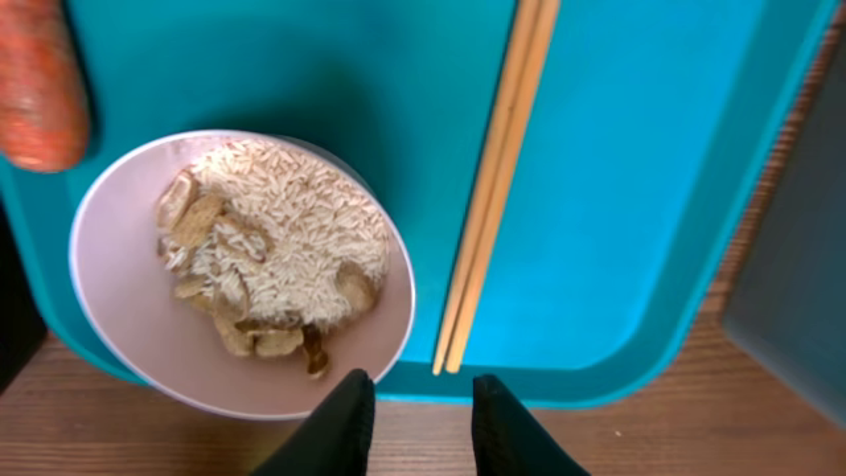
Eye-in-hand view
To drag the carrot seen at (45, 127) toward the middle of the image, which side of it do you hold, left or right?
1: right
2: left
=> 1: right
Between the carrot seen at (45, 127) and the image centre, which has the smaller pixel x-coordinate, the centre or the object?
1: the centre
2: the object
=> 2: the object
